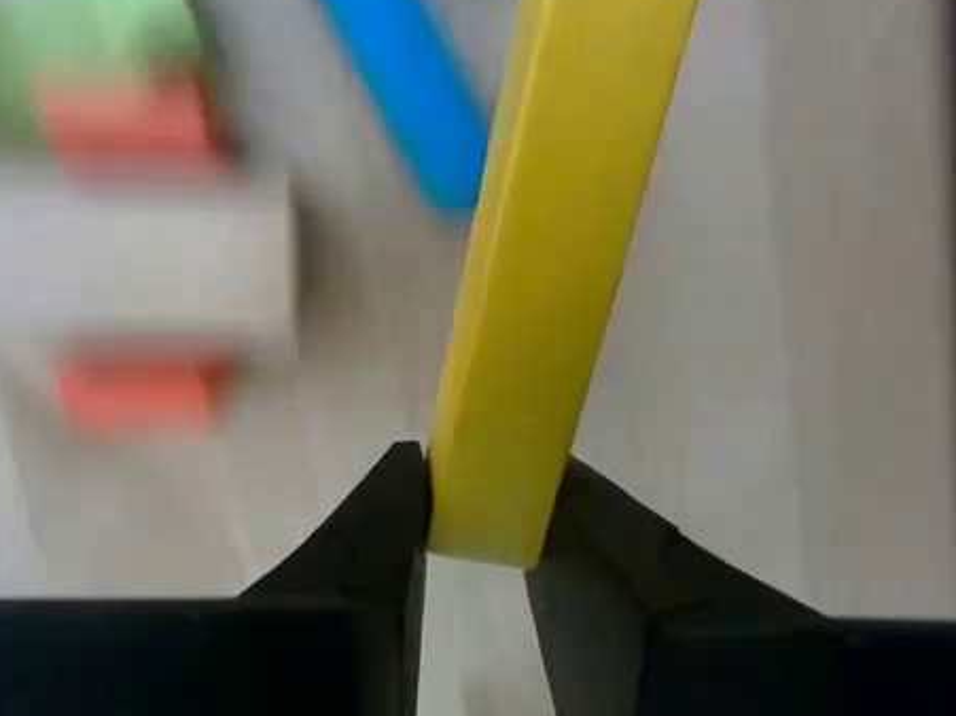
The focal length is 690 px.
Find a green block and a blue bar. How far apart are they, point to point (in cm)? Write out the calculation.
Green block: at (28, 45), depth ~ 14.6 cm
Blue bar: at (397, 77), depth ~ 13.0 cm
Offset across the image ~ 8.0 cm
Depth offset = 14.6 - 13.0 = 1.6 cm
Total distance = sqrt(offset across the image**2 + depth offset**2) = sqrt(8.0**2 + 1.6**2) = 8.2 cm
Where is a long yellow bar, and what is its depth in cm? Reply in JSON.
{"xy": [556, 248], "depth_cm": 7.2}
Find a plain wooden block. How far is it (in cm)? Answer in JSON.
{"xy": [121, 270], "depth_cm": 12.5}
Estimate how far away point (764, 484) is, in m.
0.177
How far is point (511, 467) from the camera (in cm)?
8.0
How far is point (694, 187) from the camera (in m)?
0.163
